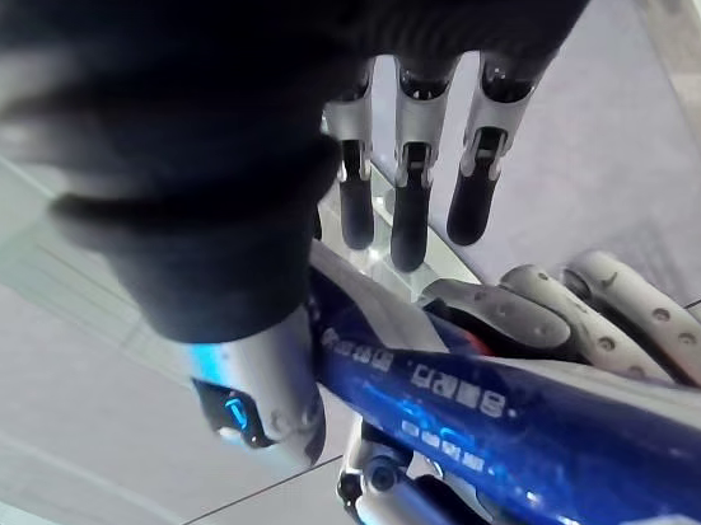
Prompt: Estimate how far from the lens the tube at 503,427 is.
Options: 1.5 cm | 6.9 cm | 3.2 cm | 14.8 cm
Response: 6.9 cm

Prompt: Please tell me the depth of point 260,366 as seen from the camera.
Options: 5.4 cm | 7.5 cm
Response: 7.5 cm

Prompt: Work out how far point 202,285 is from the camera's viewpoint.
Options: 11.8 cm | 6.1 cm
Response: 6.1 cm

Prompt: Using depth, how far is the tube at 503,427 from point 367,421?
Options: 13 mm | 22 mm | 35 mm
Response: 35 mm

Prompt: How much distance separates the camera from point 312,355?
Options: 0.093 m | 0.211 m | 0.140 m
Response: 0.093 m

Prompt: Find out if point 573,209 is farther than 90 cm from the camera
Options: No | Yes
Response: No

